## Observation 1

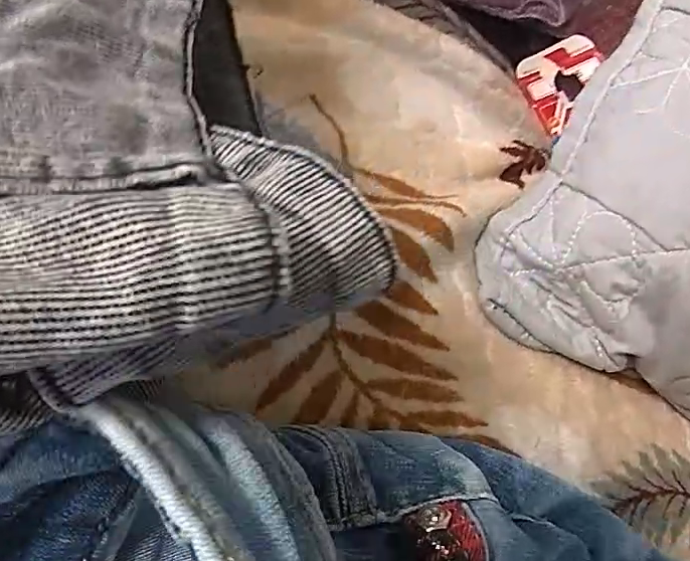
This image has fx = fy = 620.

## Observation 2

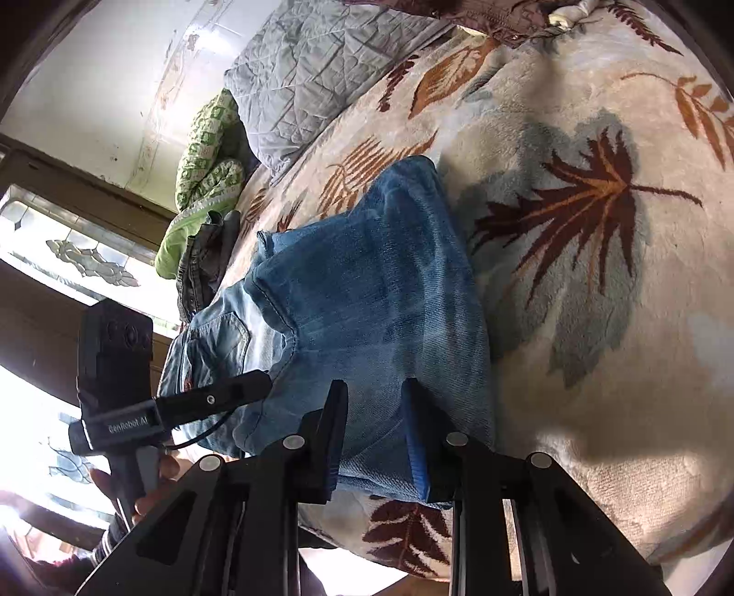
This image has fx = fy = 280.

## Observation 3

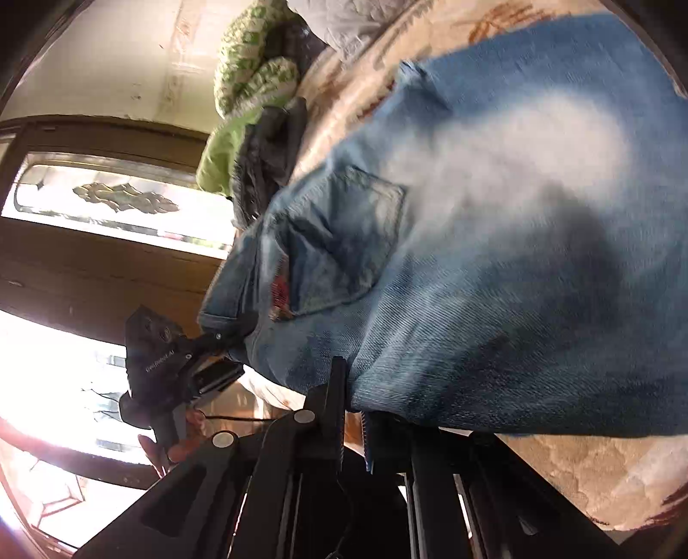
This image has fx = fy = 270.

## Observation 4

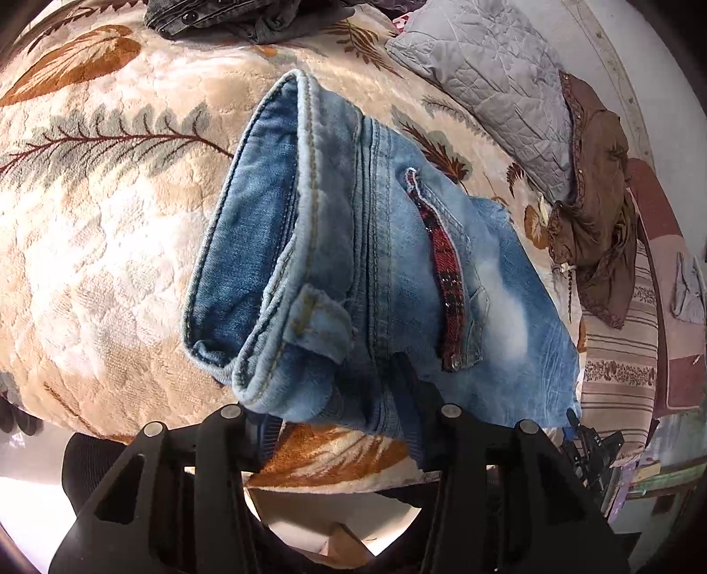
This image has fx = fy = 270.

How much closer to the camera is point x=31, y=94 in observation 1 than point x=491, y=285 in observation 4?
12.5 cm
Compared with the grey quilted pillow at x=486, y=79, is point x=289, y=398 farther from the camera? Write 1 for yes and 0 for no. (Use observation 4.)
0
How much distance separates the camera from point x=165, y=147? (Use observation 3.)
85.6 cm
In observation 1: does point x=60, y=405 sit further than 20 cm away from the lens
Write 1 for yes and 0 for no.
0
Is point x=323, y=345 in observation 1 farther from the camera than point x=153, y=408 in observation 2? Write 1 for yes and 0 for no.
1
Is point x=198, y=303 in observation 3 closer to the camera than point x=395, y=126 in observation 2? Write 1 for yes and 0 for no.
0
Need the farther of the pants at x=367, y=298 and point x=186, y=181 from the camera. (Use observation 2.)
Point x=186, y=181
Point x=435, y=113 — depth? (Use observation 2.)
21.5 cm
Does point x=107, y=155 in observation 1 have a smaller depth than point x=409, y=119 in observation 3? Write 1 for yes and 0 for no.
1
